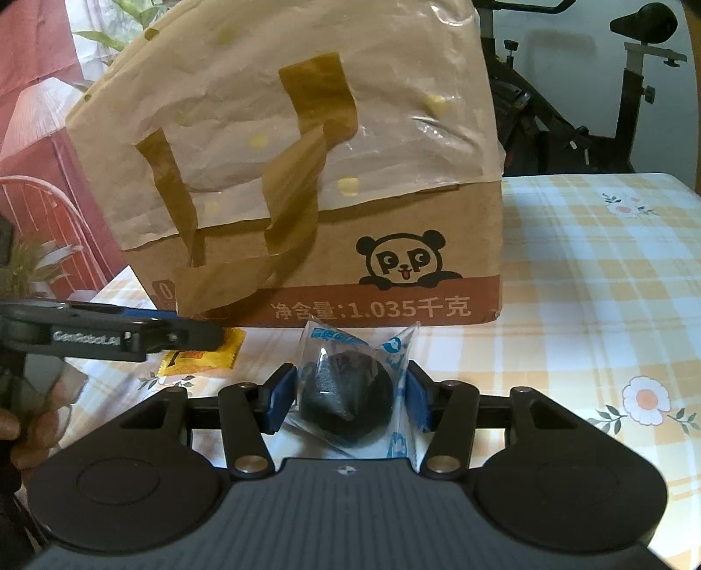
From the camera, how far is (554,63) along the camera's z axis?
873 millimetres

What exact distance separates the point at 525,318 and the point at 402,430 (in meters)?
0.108

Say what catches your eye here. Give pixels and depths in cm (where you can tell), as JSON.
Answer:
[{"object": "exercise bike", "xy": [627, 113]}, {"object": "yellow packet", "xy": [205, 358]}, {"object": "panda-printed box", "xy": [394, 245], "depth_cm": 16.7}, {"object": "floral checked tablecloth", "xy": [591, 285], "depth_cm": 17.6}]

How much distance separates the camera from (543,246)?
0.742ft

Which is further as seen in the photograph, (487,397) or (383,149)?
(383,149)

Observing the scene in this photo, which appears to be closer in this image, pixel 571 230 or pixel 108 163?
pixel 108 163

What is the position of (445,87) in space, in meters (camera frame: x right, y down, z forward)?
(0.040, -0.082, 0.111)

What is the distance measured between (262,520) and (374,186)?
0.137 metres

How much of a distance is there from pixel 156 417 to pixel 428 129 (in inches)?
5.68

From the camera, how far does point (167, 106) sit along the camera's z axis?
0.142 m

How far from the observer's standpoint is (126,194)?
194mm

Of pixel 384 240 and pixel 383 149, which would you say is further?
pixel 384 240

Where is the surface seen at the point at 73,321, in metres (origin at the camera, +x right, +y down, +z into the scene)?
(-0.132, 0.016, 0.116)

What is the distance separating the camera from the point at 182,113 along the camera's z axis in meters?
0.144

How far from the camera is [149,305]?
344mm

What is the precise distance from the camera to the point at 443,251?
161 millimetres

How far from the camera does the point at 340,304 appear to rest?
0.204m

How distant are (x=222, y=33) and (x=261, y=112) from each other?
0.158ft
